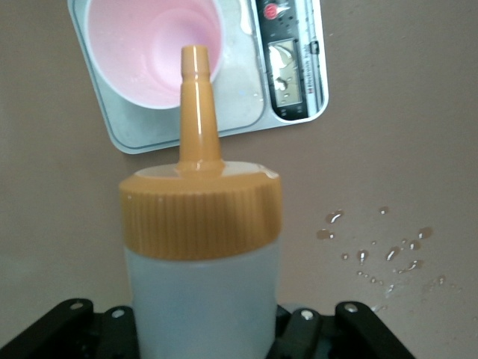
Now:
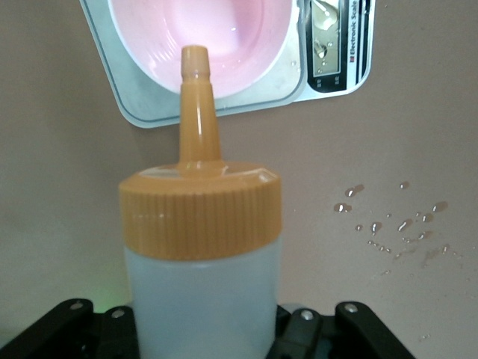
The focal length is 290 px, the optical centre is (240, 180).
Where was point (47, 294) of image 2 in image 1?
hidden
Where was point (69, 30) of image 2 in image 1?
[78, 79]
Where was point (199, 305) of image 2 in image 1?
moved
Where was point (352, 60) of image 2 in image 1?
[310, 92]
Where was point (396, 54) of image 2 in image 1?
[353, 88]
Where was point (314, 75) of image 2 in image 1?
[278, 105]
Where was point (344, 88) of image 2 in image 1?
[307, 116]
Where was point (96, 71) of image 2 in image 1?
[97, 111]
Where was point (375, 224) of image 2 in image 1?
[361, 252]
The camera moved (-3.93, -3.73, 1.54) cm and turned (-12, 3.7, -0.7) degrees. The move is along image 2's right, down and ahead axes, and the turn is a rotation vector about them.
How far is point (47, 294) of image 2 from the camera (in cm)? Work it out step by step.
Match in image 1: hidden, so can't triangulate
Estimated depth ≈ 38.2 cm
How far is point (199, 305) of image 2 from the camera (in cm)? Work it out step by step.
Match in image 1: it moved, so can't triangulate
Estimated depth ≈ 7.7 cm
